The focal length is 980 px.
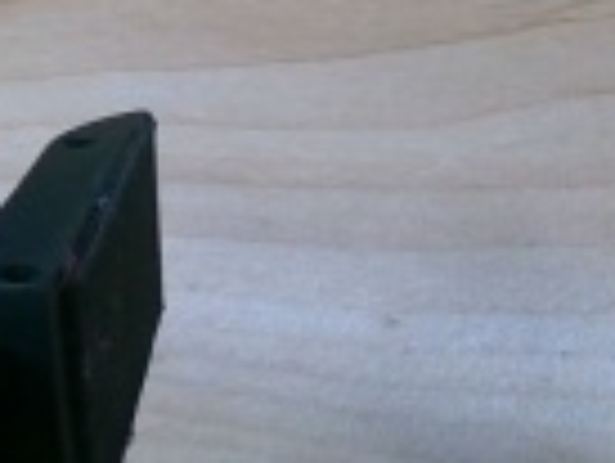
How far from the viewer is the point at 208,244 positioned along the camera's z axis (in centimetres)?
15.1

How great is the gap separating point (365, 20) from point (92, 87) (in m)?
0.049

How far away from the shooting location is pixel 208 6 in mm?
175

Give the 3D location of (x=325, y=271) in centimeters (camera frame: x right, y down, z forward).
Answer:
(0.3, 0.6, 14.6)

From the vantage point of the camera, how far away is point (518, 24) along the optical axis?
0.166 metres

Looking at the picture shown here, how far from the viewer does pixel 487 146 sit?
0.155 m

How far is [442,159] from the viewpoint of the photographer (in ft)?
0.506

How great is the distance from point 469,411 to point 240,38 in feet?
0.251

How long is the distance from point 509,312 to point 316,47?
0.190ft

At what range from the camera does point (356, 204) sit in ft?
0.498

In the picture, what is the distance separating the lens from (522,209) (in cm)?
14.9

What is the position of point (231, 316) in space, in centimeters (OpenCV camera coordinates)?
(-1.1, 1.2, 14.4)

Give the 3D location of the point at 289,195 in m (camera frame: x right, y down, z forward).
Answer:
(-0.003, -0.006, 0.154)

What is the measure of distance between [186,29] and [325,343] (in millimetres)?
66

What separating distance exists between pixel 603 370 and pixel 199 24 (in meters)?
0.090

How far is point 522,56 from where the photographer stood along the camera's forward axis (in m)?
0.163

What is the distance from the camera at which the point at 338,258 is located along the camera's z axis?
0.483 feet
